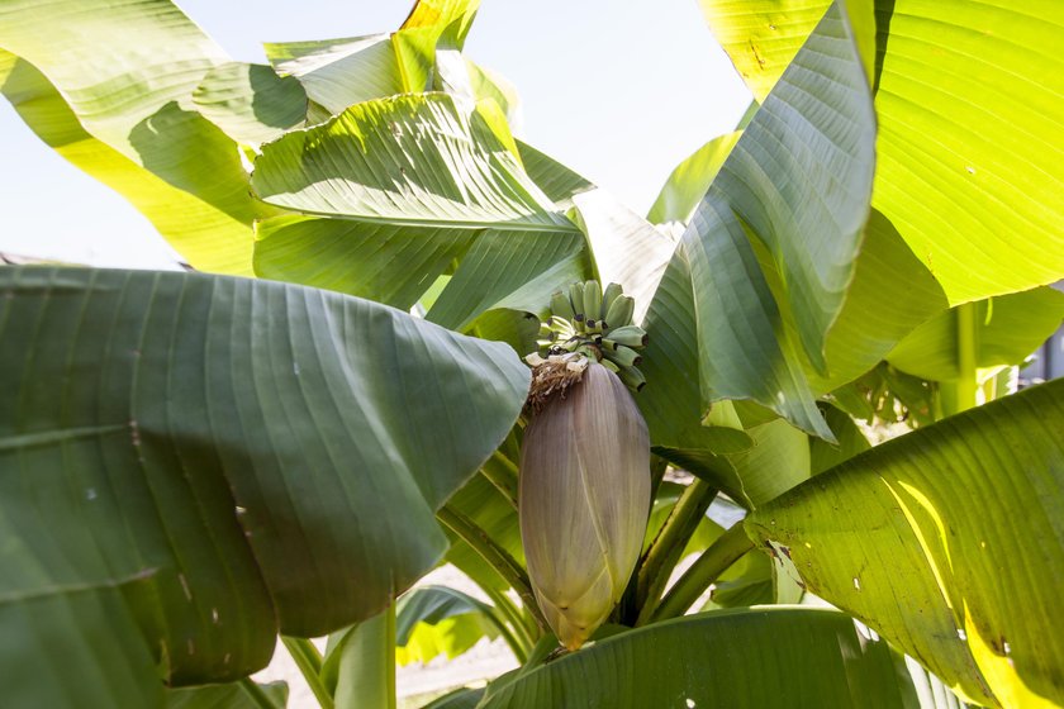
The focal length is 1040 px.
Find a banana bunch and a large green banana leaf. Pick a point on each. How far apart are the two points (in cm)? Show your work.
Banana bunch: pixel (595, 329), depth ~ 116.2 cm
Large green banana leaf: pixel (417, 205), depth ~ 135.2 cm
Difference across the image ~ 27.7 cm
Depth difference = 135.2 - 116.2 = 19.0 cm
Total distance = sqrt(difference across the image**2 + depth difference**2) = sqrt(27.7**2 + 19.0**2) = 33.6 cm
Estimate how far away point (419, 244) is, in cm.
137.2
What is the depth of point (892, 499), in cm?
106.2
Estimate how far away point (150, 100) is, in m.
1.489
